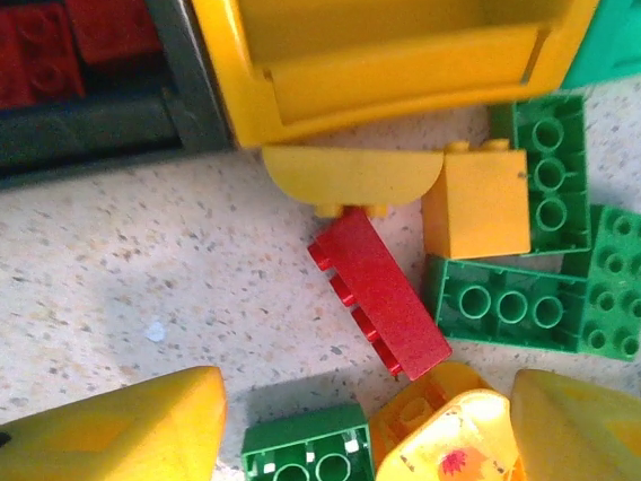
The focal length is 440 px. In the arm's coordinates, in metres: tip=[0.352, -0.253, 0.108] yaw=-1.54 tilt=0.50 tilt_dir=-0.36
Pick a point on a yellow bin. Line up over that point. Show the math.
Yellow bin: at (482, 38)
Spot straight below the gripper: (323, 310)
Gap right in the image ≈ 0.047 m
Gap up in the image ≈ 0.097 m
Image right, in the arm's axes = (cos(yaw), sin(yaw)) = (cos(-1.54), sin(-1.54)) = (0.031, -1.000)
Image up, in the arm's axes = (-sin(yaw), cos(yaw)) = (1.000, 0.031)
Move = gap right · image right + gap up · image up = 0.047 · (0.031, -1.000) + 0.097 · (1.000, 0.031) = (0.098, -0.044) m
New position = tip + move = (0.352, -0.253) + (0.098, -0.044) = (0.450, -0.297) m
Length of the move = √(0.098² + (-0.044)²) = 0.107 m
Lined up before the move (within 0.02 m)? 0.107 ≥ 0.02, so no
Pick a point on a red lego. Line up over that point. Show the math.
Red lego: at (389, 313)
Spot straight below the gripper: (323, 310)
Gap right in the image ≈ 0.022 m
Gap up in the image ≈ 0.003 m
Image right, in the arm's axes = (cos(yaw), sin(yaw)) = (cos(-1.54), sin(-1.54)) = (0.031, -1.000)
Image up, in the arm's axes = (-sin(yaw), cos(yaw)) = (1.000, 0.031)
Move = gap right · image right + gap up · image up = 0.022 · (0.031, -1.000) + 0.003 · (1.000, 0.031) = (0.004, -0.022) m
New position = tip + move = (0.352, -0.253) + (0.004, -0.022) = (0.356, -0.275) m
Length of the move = √(0.004² + (-0.022)²) = 0.022 m
Lined up before the move (within 0.02 m)? 0.022 ≥ 0.02, so no
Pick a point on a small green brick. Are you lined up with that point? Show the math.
Small green brick: at (307, 457)
Spot straight below the gripper: (323, 310)
Gap right in the image ≈ -0.008 m
Gap up in the image ≈ -0.053 m
Image right, in the arm's axes = (cos(yaw), sin(yaw)) = (cos(-1.54), sin(-1.54)) = (0.031, -1.000)
Image up, in the arm's axes = (-sin(yaw), cos(yaw)) = (1.000, 0.031)
Move = gap right · image right + gap up · image up = -0.008 · (0.031, -1.000) + (-0.053) · (1.000, 0.031) = (-0.053, 0.006) m
New position = tip + move = (0.352, -0.253) + (-0.053, 0.006) = (0.299, -0.247) m
Length of the move = √((-0.053)² + 0.006²) = 0.053 m
Lined up (within 0.02 m)? 0.053 ≥ 0.02, so no
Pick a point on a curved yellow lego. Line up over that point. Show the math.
Curved yellow lego: at (327, 177)
Spot straight below the gripper: (323, 310)
Gap right in the image ≈ -0.001 m
Gap up in the image ≈ 0.052 m
Image right, in the arm's axes = (cos(yaw), sin(yaw)) = (cos(-1.54), sin(-1.54)) = (0.031, -1.000)
Image up, in the arm's axes = (-sin(yaw), cos(yaw)) = (1.000, 0.031)
Move = gap right · image right + gap up · image up = -0.001 · (0.031, -1.000) + 0.052 · (1.000, 0.031) = (0.052, 0.003) m
New position = tip + move = (0.352, -0.253) + (0.052, 0.003) = (0.404, -0.250) m
Length of the move = √(0.052² + 0.003²) = 0.052 m
Lined up before the move (within 0.02 m)? 0.052 ≥ 0.02, so no
